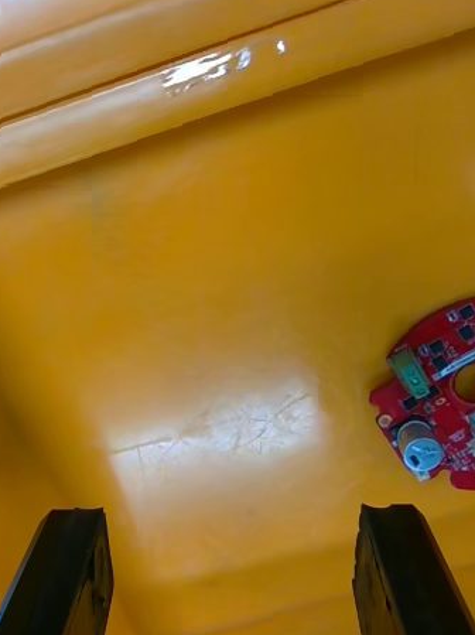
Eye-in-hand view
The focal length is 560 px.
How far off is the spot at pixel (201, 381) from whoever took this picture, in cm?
Close to 24.9cm.
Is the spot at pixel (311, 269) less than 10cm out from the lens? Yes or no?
No
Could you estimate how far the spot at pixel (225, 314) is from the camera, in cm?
It's about 23.4cm away.
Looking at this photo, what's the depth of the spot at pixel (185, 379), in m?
Around 0.248m.
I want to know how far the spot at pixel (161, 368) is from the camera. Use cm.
I'd say 24.6cm.
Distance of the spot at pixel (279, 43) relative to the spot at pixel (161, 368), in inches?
It comes to 6.0in.
